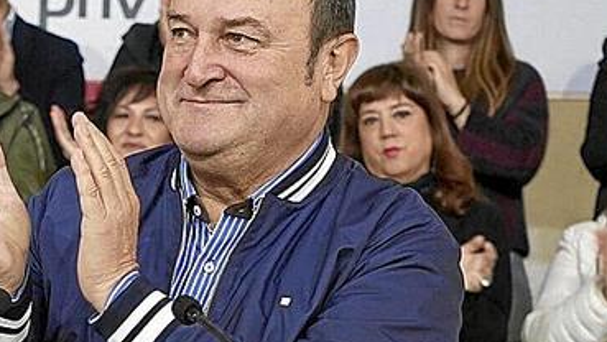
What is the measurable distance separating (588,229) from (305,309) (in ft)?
10.8

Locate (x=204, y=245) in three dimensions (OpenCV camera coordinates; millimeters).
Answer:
(-136, 103, 2882)

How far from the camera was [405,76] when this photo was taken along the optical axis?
575 centimetres

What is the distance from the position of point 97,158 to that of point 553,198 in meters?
4.56

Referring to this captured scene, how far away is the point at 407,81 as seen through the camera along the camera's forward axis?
18.8 feet

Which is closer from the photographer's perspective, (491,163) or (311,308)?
(311,308)

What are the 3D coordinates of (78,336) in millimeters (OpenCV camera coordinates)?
(-302, 222, 2789)

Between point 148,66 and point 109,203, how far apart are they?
3.33 m

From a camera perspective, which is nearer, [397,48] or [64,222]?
[64,222]

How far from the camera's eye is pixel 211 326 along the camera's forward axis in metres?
2.53

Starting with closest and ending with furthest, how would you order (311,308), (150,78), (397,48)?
(311,308) < (150,78) < (397,48)

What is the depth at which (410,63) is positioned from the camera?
5.91 metres

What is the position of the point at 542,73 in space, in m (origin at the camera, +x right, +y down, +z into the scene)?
(0.79, -0.32, 7.00)

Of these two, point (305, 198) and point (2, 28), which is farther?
point (2, 28)

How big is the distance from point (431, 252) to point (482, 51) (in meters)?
3.46

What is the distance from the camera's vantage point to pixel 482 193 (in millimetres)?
6012

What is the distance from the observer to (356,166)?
300 cm

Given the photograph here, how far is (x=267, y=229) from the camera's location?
284cm

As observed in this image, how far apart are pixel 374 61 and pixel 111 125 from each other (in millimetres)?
1573

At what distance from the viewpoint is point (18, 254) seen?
2616 millimetres

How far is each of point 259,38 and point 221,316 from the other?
14.7 inches

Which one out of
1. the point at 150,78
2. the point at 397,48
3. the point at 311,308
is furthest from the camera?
the point at 397,48

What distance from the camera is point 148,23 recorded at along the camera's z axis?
21.1ft
